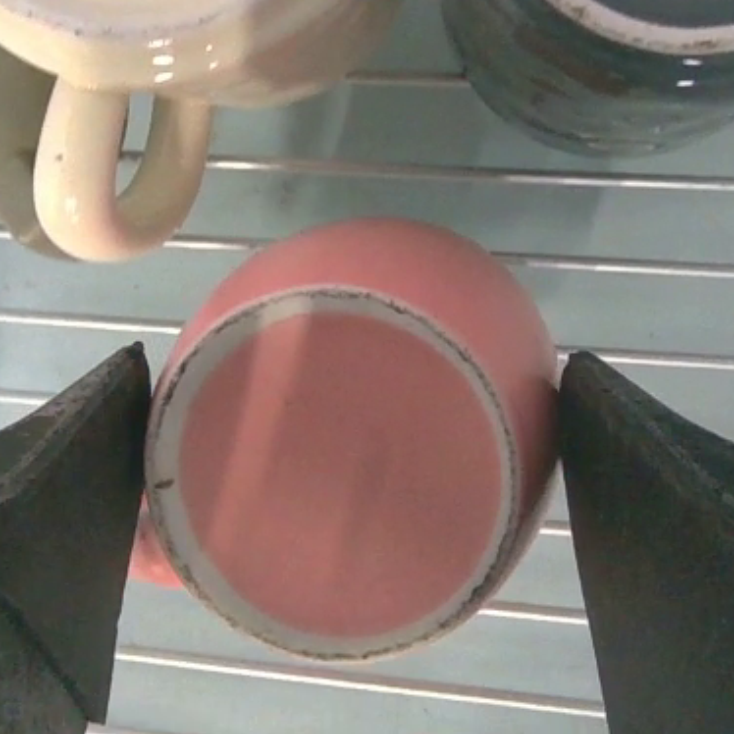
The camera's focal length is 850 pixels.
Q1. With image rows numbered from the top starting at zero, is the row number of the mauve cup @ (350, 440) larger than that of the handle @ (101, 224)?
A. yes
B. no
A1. A.

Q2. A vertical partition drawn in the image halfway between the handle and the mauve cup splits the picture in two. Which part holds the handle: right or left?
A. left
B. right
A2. A.

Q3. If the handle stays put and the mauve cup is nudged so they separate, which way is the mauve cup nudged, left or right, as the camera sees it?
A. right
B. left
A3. A.

